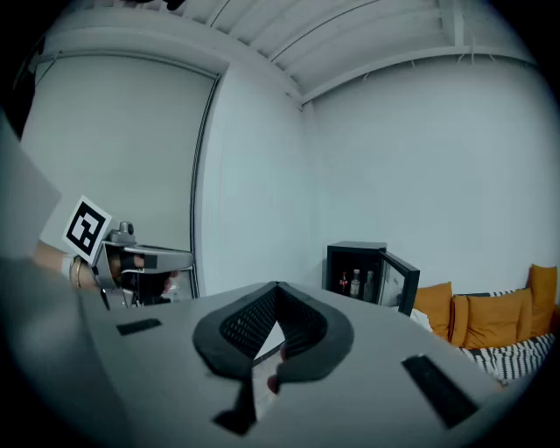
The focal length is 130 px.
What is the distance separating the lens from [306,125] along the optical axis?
1.253 metres

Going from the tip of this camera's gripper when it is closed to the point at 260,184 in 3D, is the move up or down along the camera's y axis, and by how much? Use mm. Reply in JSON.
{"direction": "up", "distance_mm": 315}

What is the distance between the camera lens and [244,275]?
0.803 meters

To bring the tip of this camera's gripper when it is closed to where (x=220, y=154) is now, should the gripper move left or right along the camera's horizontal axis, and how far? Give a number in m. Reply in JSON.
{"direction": "left", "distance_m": 0.345}

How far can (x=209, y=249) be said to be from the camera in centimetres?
64.7

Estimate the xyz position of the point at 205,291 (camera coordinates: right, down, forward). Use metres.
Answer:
(-0.405, 0.385, 0.612)

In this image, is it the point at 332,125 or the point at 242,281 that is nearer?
the point at 242,281

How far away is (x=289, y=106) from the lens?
117.6 centimetres

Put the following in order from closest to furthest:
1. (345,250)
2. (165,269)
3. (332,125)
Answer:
(165,269)
(345,250)
(332,125)

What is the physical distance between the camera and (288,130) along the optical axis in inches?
45.01

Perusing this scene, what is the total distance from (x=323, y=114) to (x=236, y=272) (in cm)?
163.7

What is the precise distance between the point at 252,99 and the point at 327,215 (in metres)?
1.214

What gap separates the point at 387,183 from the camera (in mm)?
810

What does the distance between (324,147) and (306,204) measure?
1.910ft

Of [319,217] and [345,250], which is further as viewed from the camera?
[319,217]

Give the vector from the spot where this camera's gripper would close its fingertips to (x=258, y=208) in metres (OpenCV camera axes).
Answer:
(-0.139, -0.138, 0.790)

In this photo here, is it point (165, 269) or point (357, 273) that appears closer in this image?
point (165, 269)

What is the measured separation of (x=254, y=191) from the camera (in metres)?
0.877

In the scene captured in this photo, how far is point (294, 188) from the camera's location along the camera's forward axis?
3.810 feet

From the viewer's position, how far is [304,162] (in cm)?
128.5

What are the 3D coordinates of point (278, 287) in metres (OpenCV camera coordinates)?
(-0.001, 0.053, 0.099)

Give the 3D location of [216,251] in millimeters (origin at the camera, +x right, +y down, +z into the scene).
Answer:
(-346, 167, 673)

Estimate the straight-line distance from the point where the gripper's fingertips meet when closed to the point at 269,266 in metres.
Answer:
0.886

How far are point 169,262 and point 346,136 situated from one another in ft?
4.531

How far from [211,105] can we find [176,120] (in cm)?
28.4

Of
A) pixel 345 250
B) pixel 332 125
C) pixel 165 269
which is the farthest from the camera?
pixel 332 125

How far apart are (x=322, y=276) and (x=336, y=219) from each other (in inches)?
21.93
